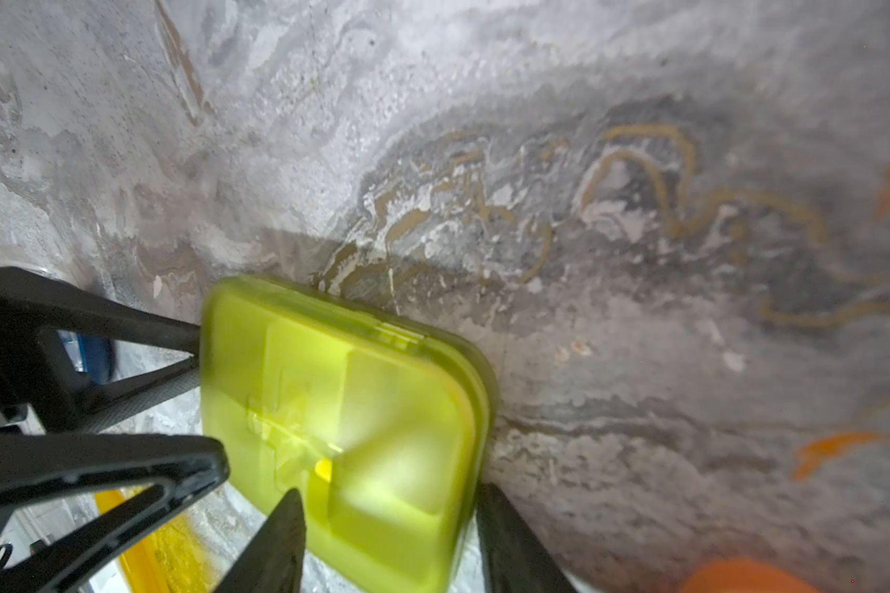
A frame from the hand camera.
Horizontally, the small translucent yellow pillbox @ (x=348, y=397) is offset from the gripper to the left.
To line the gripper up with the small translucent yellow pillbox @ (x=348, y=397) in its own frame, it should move 1.3 cm to the left and 2.9 cm up.
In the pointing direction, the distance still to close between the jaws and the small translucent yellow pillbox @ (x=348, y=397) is 0.8 cm.
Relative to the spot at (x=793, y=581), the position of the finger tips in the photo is higher.
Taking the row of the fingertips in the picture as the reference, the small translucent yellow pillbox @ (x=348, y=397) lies above it.
